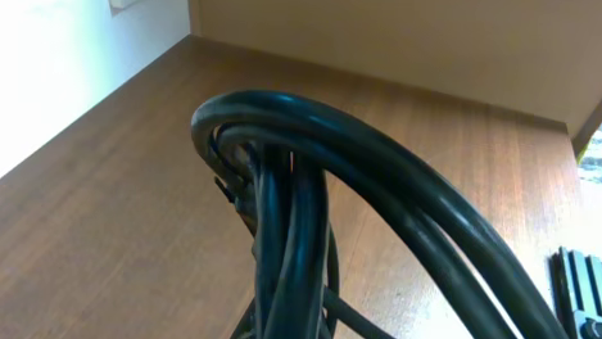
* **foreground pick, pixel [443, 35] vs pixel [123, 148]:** pixel [123, 148]
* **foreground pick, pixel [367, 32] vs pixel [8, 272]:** pixel [8, 272]
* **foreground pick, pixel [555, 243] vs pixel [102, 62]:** pixel [555, 243]
